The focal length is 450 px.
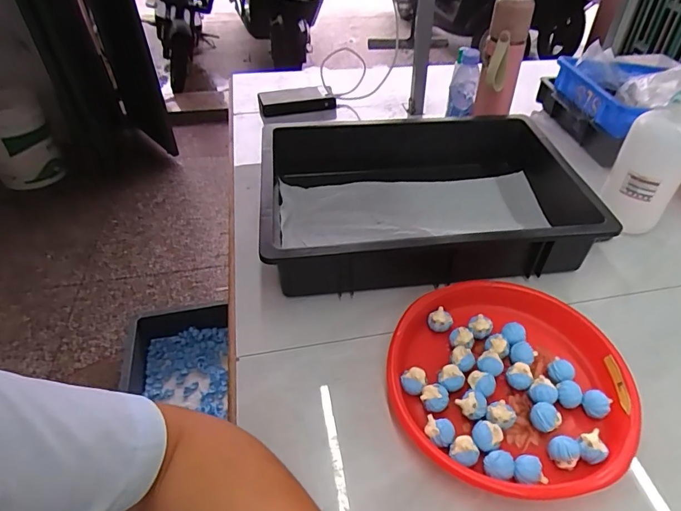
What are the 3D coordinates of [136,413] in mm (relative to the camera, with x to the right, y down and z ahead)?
(-160, 124, 368)

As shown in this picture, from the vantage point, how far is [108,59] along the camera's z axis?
6.314ft

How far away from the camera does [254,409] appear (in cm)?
47.4

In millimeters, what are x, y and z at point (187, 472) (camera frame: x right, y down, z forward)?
(-117, 167, 356)

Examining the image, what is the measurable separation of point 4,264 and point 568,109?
5.863 ft

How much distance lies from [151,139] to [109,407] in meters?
1.974

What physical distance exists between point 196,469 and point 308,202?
1.419 feet

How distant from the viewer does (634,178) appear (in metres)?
0.604

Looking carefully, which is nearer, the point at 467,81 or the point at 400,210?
the point at 400,210

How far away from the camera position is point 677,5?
2.032 meters

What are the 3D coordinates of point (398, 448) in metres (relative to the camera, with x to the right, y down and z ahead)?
(0.057, 0.189, 0.437)

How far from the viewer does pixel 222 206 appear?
5.916ft

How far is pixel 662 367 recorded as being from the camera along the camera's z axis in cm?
49.1

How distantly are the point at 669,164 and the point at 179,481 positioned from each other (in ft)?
2.248

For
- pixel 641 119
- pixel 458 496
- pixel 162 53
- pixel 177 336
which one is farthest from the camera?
pixel 162 53

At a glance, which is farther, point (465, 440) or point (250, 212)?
point (250, 212)

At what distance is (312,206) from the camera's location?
69.5 cm

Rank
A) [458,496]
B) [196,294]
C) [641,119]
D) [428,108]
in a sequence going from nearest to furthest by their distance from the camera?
[458,496] < [641,119] < [428,108] < [196,294]

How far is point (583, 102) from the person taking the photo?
0.828 m

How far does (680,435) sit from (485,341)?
0.213 metres

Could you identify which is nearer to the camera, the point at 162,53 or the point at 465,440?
the point at 465,440

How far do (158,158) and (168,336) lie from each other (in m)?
1.031

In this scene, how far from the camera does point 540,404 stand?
17.46 inches
